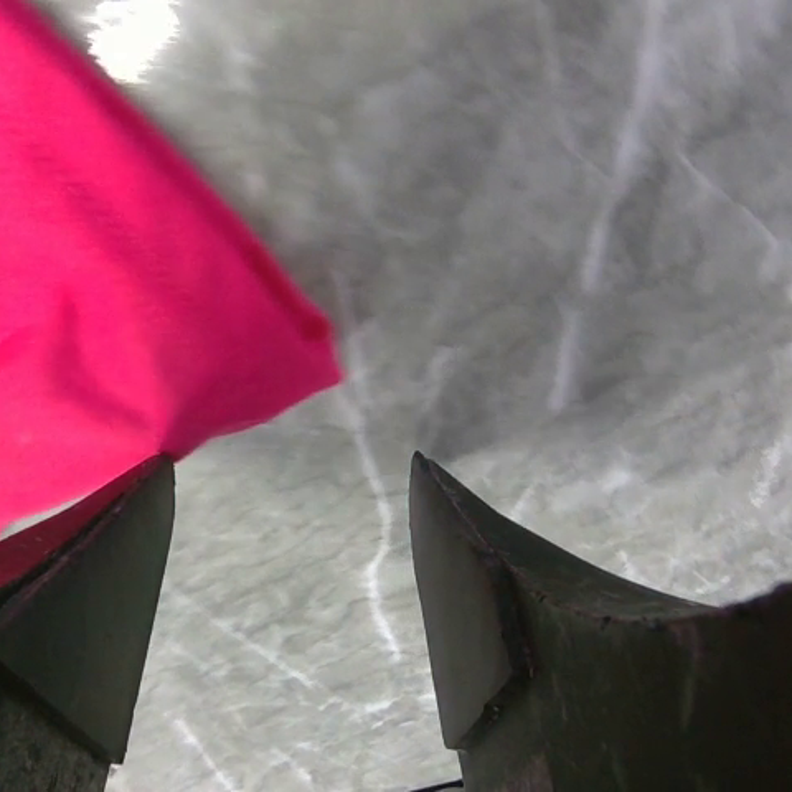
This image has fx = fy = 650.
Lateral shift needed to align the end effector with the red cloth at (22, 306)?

It's 56 mm to the left.

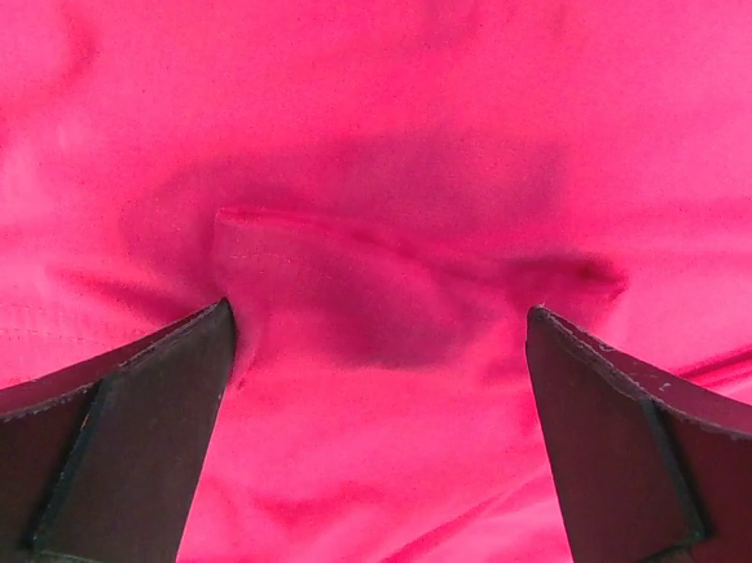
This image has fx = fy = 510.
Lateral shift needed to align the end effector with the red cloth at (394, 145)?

It's 4 mm to the right.

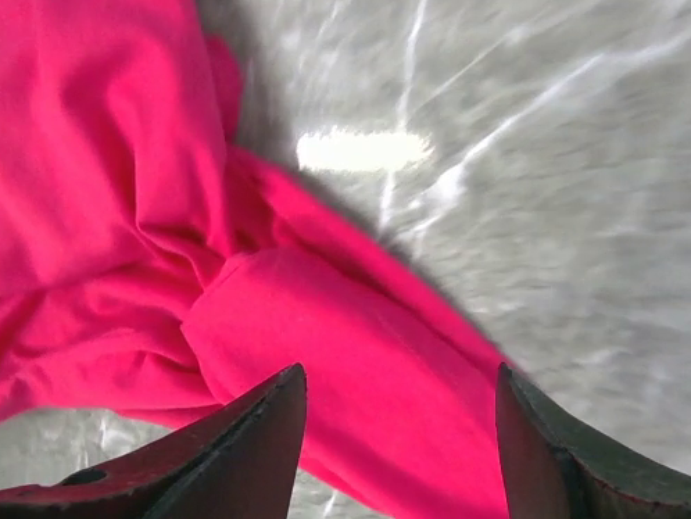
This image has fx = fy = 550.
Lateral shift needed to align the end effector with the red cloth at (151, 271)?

It's 127 mm to the left.

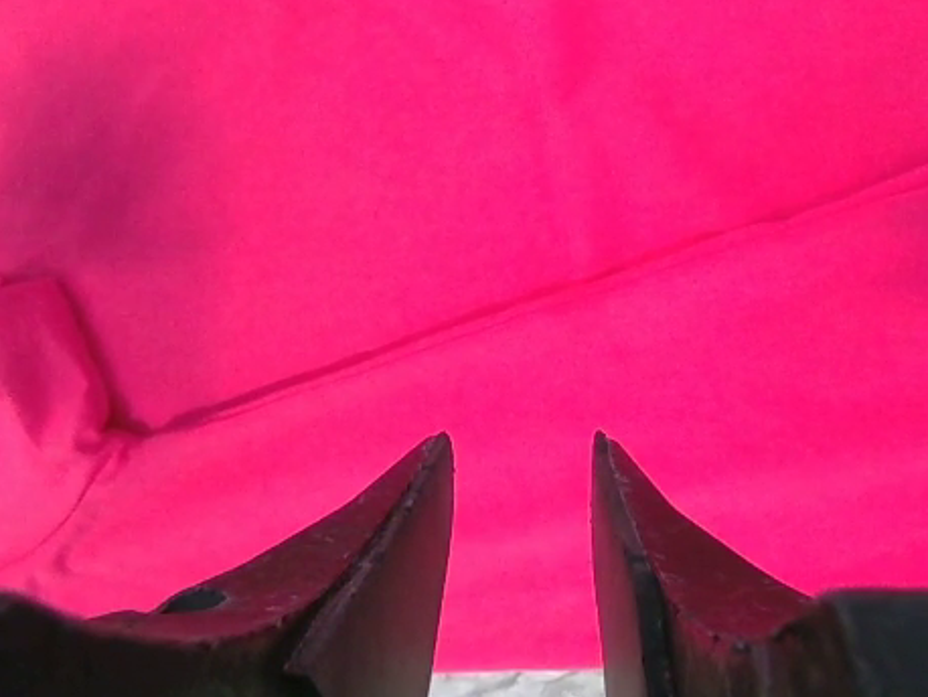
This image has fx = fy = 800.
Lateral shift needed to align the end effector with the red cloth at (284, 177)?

It's 78 mm to the left.

